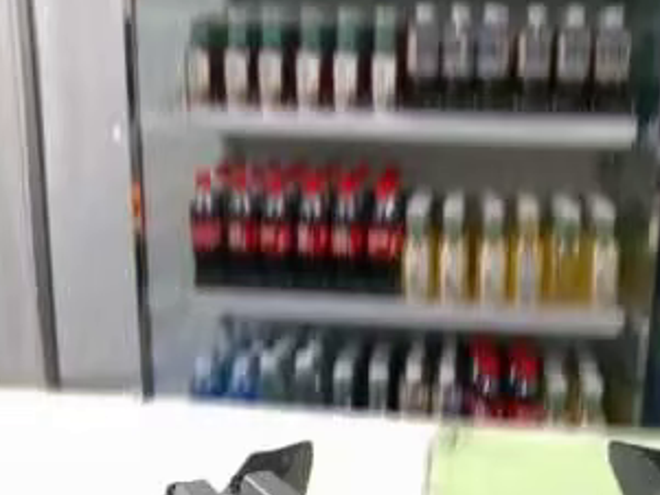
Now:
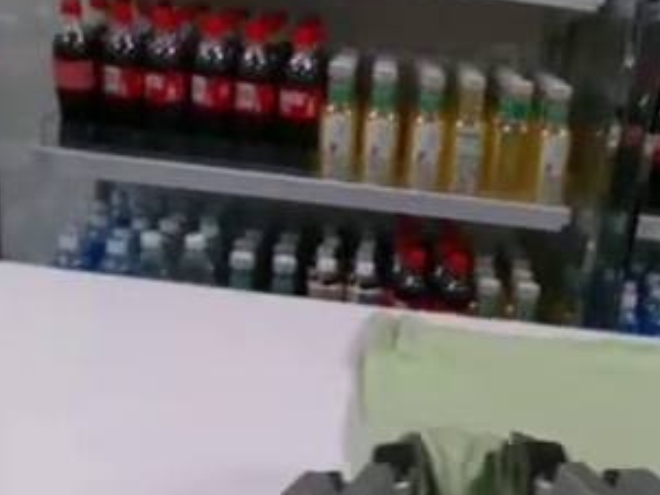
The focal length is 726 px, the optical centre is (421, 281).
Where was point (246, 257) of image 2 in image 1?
[346, 371]
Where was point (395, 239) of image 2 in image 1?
[473, 350]
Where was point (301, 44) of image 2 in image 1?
[383, 193]
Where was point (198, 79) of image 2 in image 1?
[302, 228]
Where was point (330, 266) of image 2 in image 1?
[416, 376]
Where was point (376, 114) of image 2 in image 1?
[447, 247]
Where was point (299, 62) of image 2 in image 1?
[382, 208]
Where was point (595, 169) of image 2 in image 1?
[643, 279]
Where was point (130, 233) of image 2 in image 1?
[251, 357]
